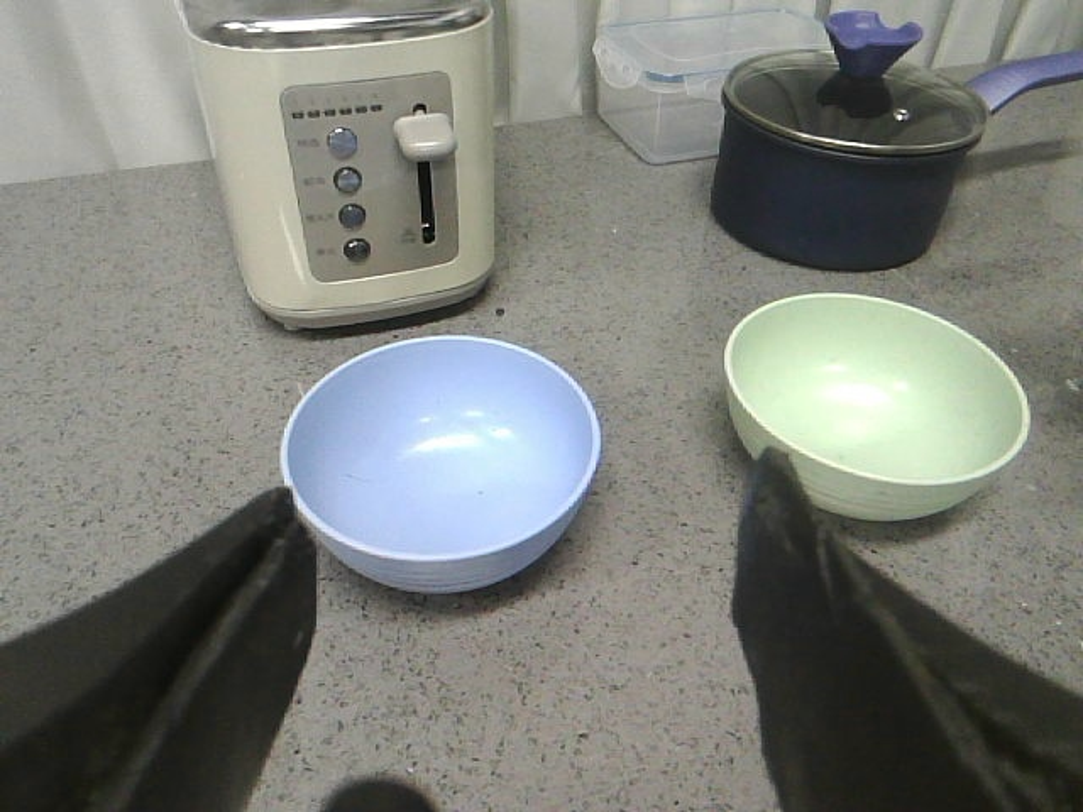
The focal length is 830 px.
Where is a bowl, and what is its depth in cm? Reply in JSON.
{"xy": [897, 415], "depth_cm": 43.5}
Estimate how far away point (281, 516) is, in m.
0.100
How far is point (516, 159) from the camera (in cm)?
67.9
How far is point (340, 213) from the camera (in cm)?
43.2
